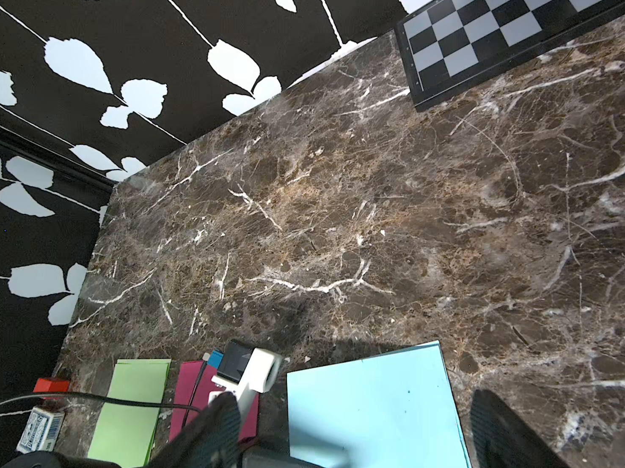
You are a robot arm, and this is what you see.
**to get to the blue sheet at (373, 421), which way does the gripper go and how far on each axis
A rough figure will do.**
right by 21mm, down by 183mm, forward by 111mm

